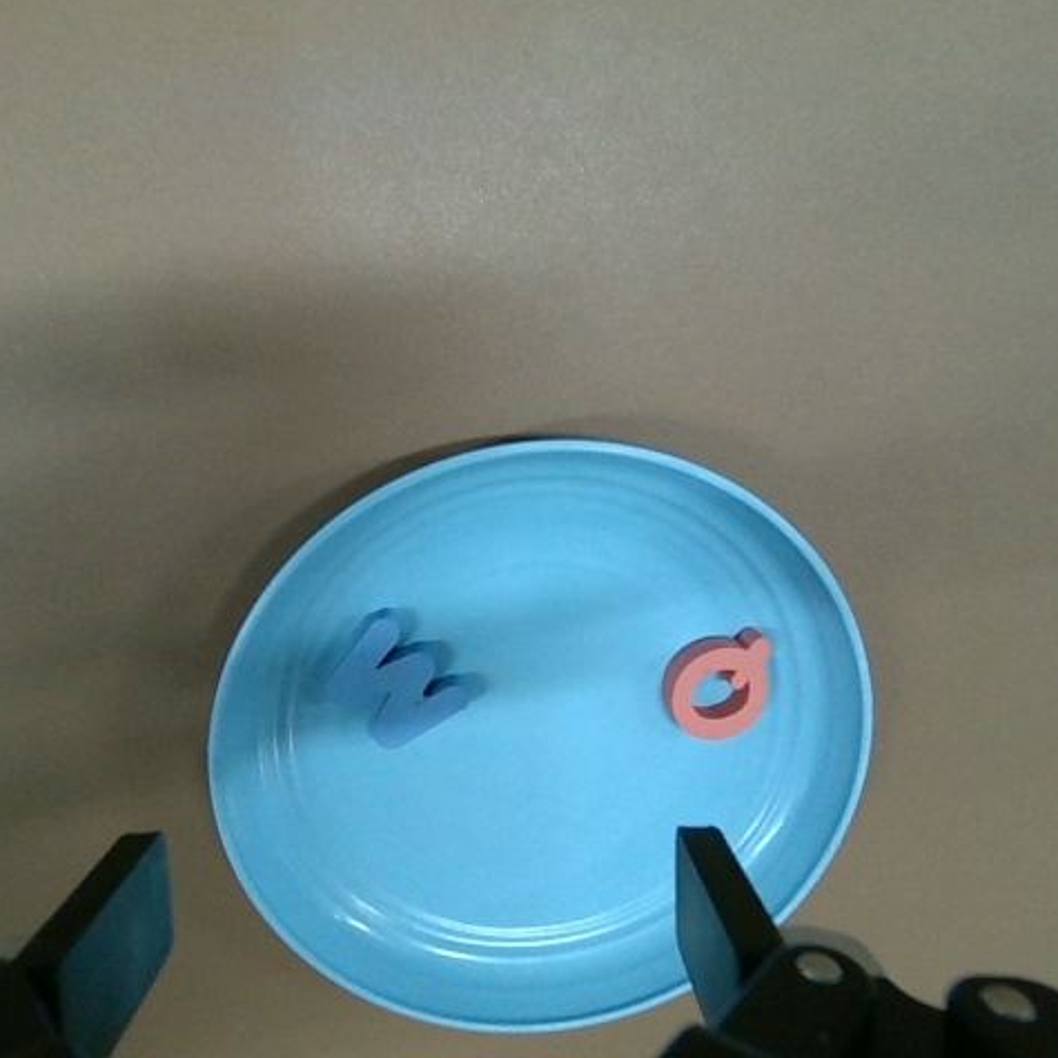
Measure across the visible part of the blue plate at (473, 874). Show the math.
Real size ≈ 19.5 cm
Opposite edges: (273, 925), (803, 540)
Size in pixels = √((803 - 273)² + (925 - 540)²) = 655 px
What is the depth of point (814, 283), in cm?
24.6
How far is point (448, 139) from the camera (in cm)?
22.7
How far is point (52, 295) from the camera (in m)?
0.23
